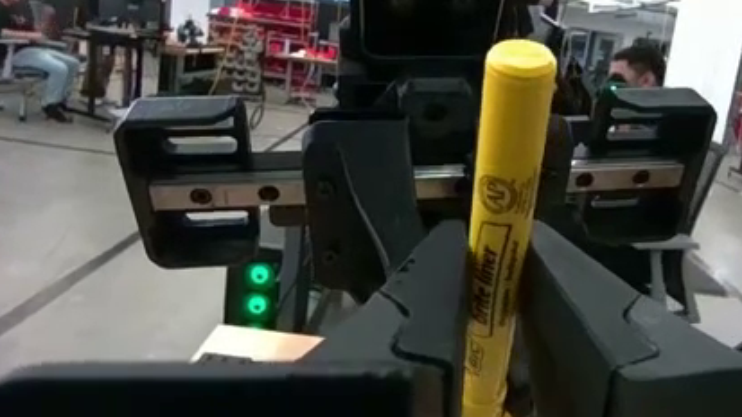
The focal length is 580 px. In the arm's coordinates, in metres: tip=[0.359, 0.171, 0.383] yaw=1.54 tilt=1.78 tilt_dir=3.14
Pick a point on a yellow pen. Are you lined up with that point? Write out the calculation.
Yellow pen: pixel (502, 270)
Where the gripper would land, going straight down: (480, 414)
Error right in the picture ≈ -0.002 m
Error up in the picture ≈ -0.016 m (measured parallel to the ground, though from here the point appears above the landing spot)
Picture right, in the arm's axes = (cos(yaw), sin(yaw)) = (cos(1.54), sin(1.54)) = (0.031, 1.000)
Picture up, in the arm's axes = (-sin(yaw), cos(yaw)) = (-1.000, 0.031)
Move = error right · picture right + error up · picture up = -0.002 · (0.031, 1.000) + (-0.016) · (-1.000, 0.031) = (0.016, -0.002) m
Target = tip + move = (0.359, 0.171) + (0.016, -0.002) = (0.375, 0.169) m
Distance to move = √(0.016² + (-0.002)²) = 0.016 m
Lined up (within 0.02 m)? 0.016 < 0.02, so yes
